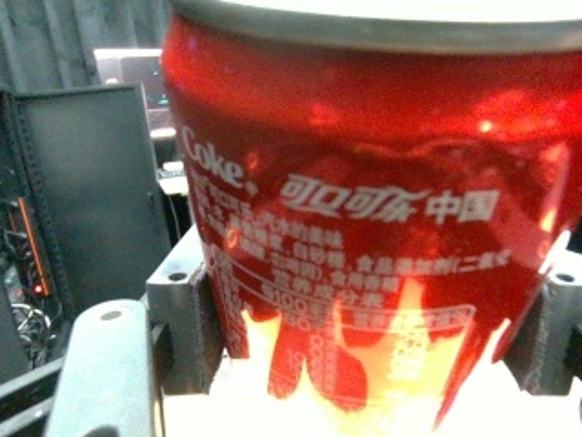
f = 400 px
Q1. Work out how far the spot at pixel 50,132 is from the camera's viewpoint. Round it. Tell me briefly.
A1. Roughly 1.5 meters.

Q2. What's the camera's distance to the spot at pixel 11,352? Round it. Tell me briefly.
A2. Maybe 1.3 meters.

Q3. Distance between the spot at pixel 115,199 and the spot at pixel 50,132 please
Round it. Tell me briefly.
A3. Straight line: 0.3 meters.

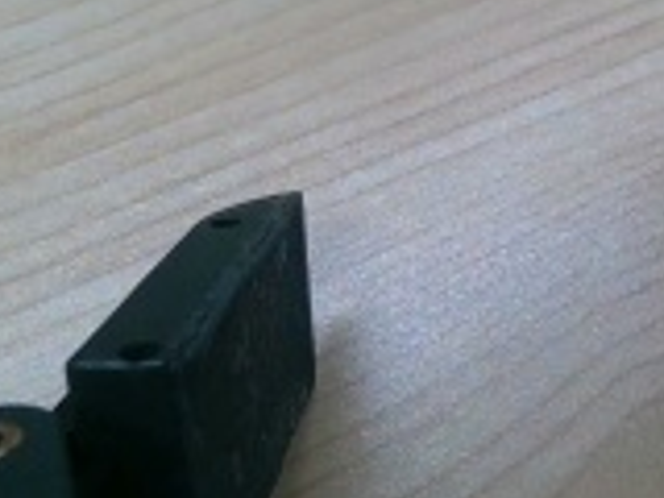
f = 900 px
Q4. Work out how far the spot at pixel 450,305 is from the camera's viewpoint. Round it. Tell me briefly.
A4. Roughly 0.1 meters.

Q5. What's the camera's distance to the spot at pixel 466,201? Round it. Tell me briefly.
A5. Maybe 0.1 meters.

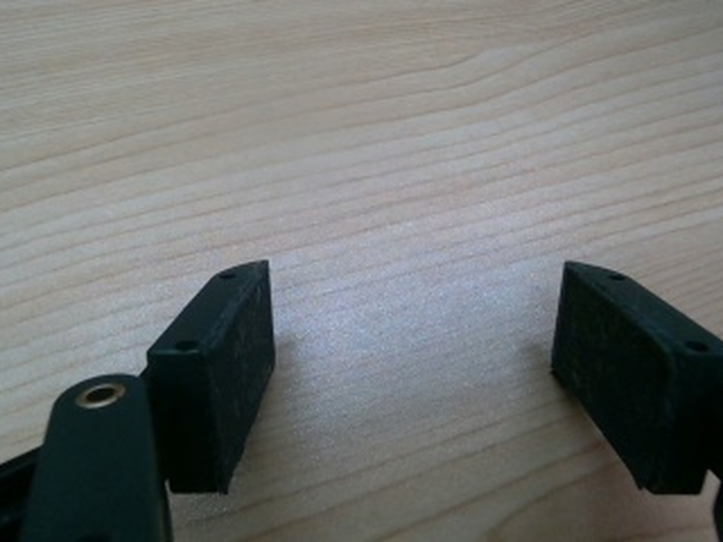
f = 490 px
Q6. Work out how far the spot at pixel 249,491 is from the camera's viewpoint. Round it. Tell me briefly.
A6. Roughly 0.1 meters.

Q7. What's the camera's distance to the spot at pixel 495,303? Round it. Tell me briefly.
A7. Maybe 0.1 meters.

